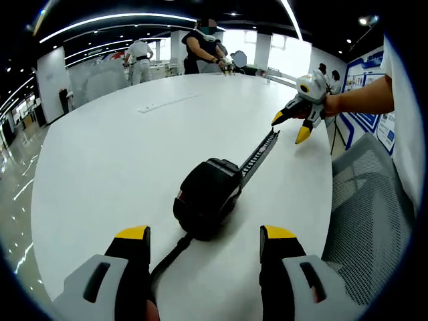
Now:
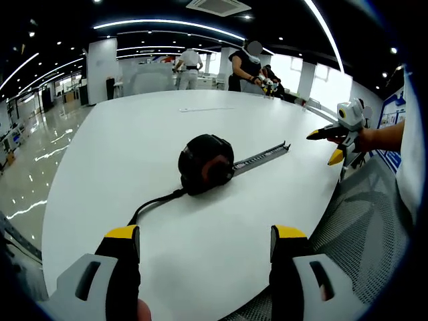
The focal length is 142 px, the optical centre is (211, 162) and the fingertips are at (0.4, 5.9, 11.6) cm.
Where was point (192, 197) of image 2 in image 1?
[202, 242]
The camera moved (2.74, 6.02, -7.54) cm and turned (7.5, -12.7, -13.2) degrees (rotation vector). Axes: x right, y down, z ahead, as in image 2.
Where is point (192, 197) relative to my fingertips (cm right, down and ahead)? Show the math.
In image 1: (202, 242)
Lens distortion: too large to triangulate
Depth ≈ 21.9 cm
Right of the camera ≈ -3.1 cm
Down from the camera ≈ 5.6 cm
Offset = (right, down, depth) - fingertips = (-3.1, 5.6, 21.9) - (0.4, 5.9, 11.6) = (-3.5, -0.3, 10.3) cm
If I closed now, would that point be between the fingertips? no
